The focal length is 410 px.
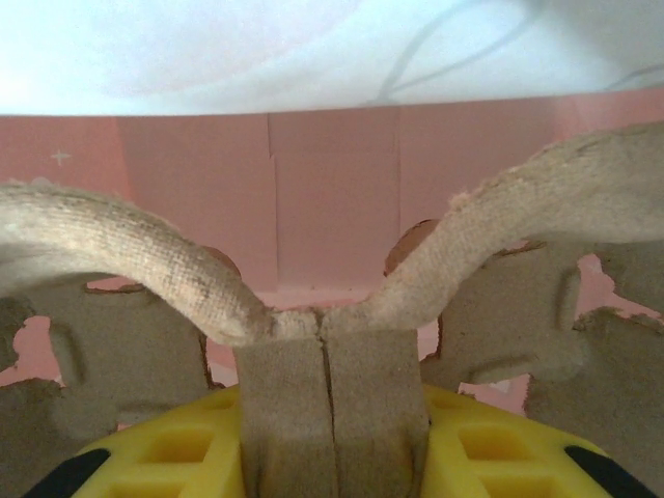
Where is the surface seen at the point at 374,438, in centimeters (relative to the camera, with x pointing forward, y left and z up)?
(6.5, -0.8, -3.0)

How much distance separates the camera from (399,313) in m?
0.067

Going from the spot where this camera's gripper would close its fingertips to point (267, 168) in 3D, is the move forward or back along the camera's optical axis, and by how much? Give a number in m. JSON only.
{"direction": "forward", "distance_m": 0.091}

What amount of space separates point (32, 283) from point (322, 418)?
0.063 m

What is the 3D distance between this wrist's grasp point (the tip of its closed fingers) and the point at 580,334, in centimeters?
6.5

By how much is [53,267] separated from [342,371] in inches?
2.19

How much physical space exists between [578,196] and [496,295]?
0.034 meters

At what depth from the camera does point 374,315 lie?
68 mm

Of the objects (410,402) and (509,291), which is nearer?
(410,402)

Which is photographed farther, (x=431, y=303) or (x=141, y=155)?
(x=141, y=155)

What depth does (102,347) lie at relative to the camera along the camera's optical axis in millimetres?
97

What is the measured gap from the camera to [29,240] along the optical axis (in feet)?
0.213

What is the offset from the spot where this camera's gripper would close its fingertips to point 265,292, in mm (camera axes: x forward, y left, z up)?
(126, 35, 13)

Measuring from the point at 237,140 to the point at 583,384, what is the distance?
0.152 m

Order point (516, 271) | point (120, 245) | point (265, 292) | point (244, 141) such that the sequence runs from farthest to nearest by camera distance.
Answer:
1. point (265, 292)
2. point (244, 141)
3. point (516, 271)
4. point (120, 245)

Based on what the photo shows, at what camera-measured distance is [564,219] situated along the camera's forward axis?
76 mm

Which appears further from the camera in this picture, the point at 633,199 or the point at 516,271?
the point at 516,271

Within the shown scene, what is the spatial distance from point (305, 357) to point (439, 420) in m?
0.026

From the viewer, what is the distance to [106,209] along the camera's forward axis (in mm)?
64

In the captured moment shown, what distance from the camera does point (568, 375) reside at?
10.5 centimetres

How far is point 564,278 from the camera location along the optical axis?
3.82 inches

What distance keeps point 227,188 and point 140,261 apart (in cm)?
12.8

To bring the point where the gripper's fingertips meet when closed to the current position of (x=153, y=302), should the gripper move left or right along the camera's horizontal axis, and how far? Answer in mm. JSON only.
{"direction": "left", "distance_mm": 41}

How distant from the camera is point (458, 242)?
6.6 centimetres

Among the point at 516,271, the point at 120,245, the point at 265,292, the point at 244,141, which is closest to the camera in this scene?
the point at 120,245

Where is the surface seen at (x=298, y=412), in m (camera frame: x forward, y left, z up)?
(0.065, 0.005, -0.026)

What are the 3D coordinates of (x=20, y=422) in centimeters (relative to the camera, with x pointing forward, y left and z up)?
(9.9, 7.5, -4.2)
